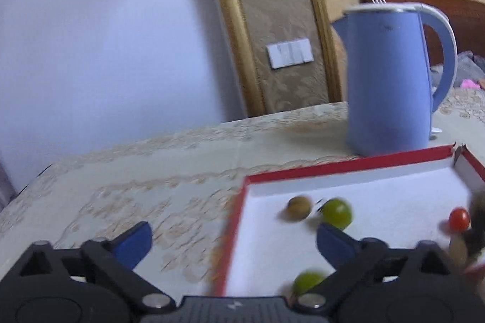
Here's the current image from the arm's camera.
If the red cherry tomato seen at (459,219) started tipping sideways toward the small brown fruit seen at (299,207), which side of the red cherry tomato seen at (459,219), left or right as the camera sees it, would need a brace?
left
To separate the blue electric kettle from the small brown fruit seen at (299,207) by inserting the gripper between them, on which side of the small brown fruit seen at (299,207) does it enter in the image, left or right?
right
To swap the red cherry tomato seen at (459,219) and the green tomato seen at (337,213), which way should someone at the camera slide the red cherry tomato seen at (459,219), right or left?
left
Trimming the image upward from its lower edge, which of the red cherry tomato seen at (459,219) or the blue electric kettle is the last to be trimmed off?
the blue electric kettle
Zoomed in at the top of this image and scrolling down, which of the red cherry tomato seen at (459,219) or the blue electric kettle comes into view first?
the blue electric kettle
